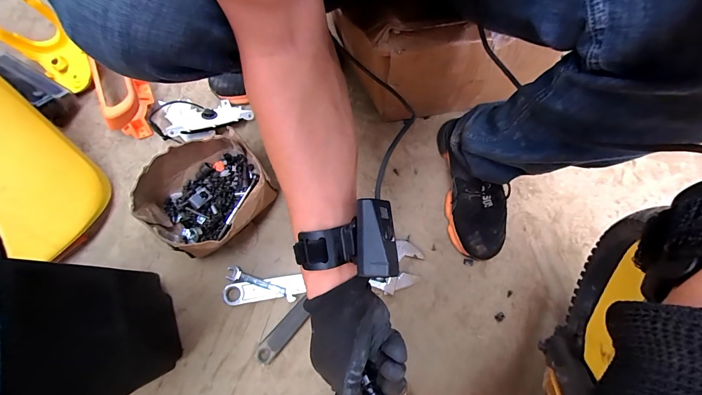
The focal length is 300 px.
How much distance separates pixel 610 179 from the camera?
1.987 feet

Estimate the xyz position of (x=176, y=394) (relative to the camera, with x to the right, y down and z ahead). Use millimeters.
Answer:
(-288, 326, 501)

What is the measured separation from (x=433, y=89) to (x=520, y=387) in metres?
0.53

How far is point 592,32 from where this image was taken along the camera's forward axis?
21.3 cm

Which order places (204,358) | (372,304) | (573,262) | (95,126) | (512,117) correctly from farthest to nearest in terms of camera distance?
(95,126), (573,262), (204,358), (512,117), (372,304)

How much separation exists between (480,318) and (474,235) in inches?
5.99

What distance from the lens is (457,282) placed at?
0.56m

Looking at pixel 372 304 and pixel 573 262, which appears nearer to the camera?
pixel 372 304

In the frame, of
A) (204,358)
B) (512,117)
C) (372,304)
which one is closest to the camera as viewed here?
(372,304)

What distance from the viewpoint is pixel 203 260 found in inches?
21.73

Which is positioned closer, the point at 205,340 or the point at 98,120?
the point at 205,340

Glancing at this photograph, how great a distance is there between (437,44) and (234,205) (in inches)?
17.26

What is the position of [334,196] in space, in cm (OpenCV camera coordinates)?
(-1.5, -0.1, 28.2)

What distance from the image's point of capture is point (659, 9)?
0.582 ft

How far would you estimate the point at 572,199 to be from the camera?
1.944 feet

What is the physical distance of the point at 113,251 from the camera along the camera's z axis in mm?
554

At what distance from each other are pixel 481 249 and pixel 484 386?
0.763 feet

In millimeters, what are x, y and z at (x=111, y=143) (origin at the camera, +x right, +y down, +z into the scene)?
(-486, -109, 617)

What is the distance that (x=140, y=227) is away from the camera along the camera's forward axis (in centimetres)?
58.0

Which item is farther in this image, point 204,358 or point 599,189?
point 599,189

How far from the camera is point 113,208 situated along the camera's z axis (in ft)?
1.89

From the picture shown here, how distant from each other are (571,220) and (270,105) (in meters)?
0.60

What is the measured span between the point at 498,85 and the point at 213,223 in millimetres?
570
